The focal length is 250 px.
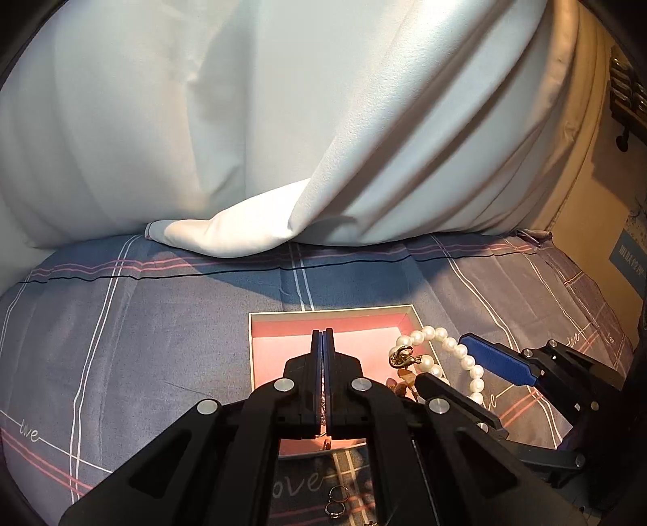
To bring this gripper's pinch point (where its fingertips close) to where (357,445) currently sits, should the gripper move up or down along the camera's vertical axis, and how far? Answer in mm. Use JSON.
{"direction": "down", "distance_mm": 112}

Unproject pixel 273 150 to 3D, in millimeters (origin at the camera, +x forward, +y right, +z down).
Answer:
(266, -59, -144)

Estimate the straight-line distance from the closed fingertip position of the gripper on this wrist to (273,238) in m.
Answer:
0.15

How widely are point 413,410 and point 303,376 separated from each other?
0.04 meters

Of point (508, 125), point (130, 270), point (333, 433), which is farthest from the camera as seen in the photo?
point (130, 270)

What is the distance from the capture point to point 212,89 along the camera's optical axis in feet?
0.72

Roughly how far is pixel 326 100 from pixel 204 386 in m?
0.32

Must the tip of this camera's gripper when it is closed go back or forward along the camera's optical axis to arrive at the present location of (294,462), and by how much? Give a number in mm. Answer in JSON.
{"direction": "forward", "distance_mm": 58}

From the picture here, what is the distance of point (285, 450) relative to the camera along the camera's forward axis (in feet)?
0.65

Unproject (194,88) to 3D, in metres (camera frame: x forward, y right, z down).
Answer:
(0.212, -0.159, -0.228)

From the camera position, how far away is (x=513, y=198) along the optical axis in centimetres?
43.3

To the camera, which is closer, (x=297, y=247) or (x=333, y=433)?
(x=333, y=433)

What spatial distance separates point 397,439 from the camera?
5.4 cm

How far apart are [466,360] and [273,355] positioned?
20.9 centimetres

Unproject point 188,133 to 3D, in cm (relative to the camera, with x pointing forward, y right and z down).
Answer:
(26.1, -18.2, -18.7)

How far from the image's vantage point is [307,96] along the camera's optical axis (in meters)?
0.20

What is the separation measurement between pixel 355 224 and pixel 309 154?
0.349 ft

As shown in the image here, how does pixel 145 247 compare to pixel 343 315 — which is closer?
pixel 343 315

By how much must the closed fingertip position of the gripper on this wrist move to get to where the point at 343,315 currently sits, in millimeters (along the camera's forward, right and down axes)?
(156, 24, 16)

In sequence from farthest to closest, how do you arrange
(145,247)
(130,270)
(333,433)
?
1. (145,247)
2. (130,270)
3. (333,433)

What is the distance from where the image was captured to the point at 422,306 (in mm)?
357

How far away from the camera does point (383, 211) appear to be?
12.10 inches

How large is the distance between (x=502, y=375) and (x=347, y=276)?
28.6 centimetres

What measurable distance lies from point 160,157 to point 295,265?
0.857 feet

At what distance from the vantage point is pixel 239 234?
0.28 metres

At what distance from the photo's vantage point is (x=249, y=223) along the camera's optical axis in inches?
10.71

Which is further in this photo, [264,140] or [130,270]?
[130,270]
